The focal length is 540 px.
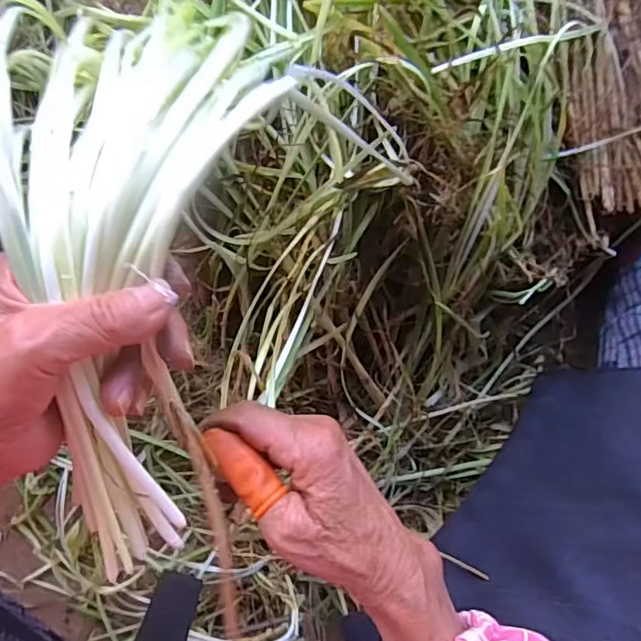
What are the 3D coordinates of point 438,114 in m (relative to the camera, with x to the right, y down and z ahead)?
(0.080, -0.146, 0.401)

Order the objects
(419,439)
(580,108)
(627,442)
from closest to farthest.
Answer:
(627,442) < (580,108) < (419,439)

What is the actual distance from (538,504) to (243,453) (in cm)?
29.6

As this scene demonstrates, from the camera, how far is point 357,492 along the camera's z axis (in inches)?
9.61

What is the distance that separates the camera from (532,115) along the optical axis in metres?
0.441

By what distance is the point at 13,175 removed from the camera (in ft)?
0.584

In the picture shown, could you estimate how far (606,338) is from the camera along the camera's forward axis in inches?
21.29

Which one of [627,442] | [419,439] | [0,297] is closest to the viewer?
[0,297]

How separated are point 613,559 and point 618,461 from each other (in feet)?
0.259

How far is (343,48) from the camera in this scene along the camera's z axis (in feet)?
1.361

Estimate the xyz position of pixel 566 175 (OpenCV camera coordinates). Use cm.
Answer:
(21.2, -12.8, 51.5)

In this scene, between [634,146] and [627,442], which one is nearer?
[627,442]

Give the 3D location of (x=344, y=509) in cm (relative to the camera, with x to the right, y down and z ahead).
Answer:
(0.9, 8.3, 23.9)

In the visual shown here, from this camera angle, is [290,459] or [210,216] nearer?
[290,459]

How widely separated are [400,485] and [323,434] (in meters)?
0.357

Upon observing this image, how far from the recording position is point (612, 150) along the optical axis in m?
0.520

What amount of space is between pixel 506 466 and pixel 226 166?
1.172 feet

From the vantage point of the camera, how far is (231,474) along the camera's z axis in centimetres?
24.2

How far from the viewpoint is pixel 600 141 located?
51.3cm

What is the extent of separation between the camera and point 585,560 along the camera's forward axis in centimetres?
37.9

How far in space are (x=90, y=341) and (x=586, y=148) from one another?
1.558ft

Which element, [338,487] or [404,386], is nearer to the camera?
[338,487]

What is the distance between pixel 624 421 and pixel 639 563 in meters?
0.119
